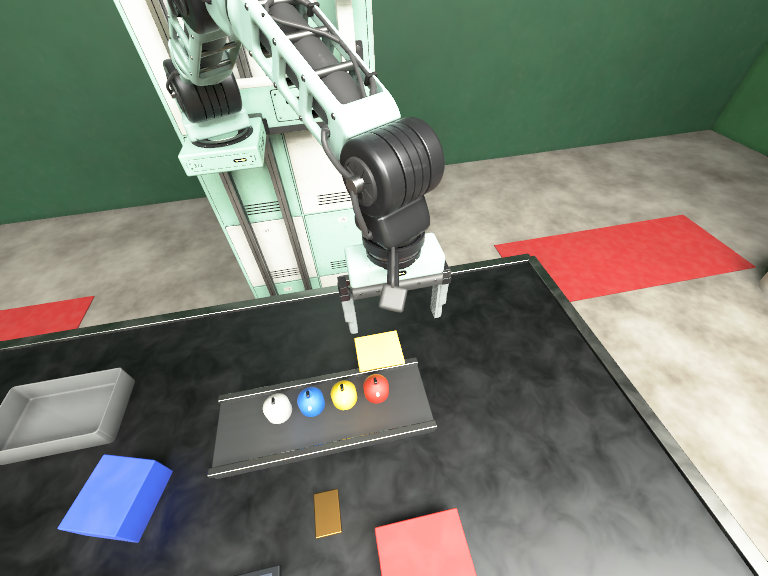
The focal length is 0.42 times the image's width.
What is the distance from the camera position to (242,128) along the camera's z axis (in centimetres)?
81.1

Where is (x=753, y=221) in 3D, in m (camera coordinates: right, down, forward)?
(2.512, -0.452, 2.311)

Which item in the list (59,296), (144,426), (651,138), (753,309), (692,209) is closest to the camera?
(144,426)

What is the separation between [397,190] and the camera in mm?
287

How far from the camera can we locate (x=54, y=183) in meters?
2.492

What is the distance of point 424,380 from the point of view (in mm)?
678

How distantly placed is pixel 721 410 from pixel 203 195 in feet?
11.309

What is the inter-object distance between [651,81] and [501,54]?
1418mm

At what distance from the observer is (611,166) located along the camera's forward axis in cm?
288.1

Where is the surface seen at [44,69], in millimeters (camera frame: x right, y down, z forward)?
(-2030, -1306, 2033)

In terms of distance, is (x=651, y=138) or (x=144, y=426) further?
(x=651, y=138)

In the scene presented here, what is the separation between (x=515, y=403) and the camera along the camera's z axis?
639mm

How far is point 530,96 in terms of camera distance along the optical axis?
2.715m

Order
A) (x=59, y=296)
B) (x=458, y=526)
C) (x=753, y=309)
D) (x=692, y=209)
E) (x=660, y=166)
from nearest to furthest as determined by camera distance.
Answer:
(x=458, y=526) < (x=753, y=309) < (x=59, y=296) < (x=692, y=209) < (x=660, y=166)

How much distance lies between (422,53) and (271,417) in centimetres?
259.9

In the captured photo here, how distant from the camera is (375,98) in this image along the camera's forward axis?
0.988 ft

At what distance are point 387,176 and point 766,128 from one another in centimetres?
432.5

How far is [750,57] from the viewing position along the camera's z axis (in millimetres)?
2839

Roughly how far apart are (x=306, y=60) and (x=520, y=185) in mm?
2756

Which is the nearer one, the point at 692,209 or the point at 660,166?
the point at 692,209

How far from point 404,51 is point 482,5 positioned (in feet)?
1.851

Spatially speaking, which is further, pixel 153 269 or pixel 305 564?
pixel 153 269

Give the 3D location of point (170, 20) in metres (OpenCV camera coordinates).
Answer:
(-0.317, -0.397, 0.505)
